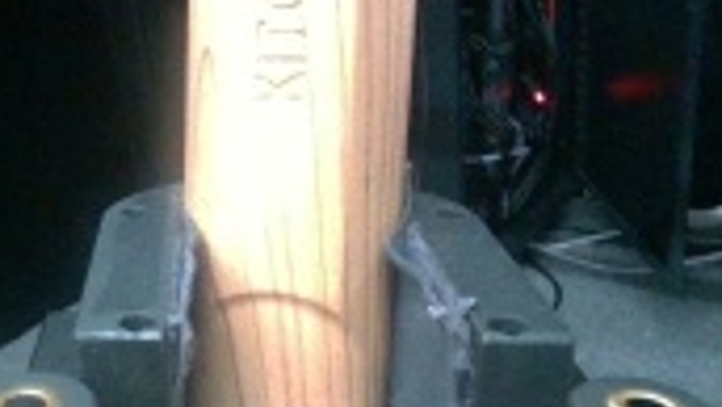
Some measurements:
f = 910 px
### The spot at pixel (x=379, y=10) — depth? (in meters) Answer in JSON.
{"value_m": 0.10}

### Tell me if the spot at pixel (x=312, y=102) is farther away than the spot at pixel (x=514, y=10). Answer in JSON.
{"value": false}

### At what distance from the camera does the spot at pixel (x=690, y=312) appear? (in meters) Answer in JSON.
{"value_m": 1.85}

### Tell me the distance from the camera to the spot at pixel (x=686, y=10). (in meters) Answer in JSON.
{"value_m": 1.78}

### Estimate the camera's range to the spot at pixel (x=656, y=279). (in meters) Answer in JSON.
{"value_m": 1.98}

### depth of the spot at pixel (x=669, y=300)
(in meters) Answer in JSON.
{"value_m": 1.90}

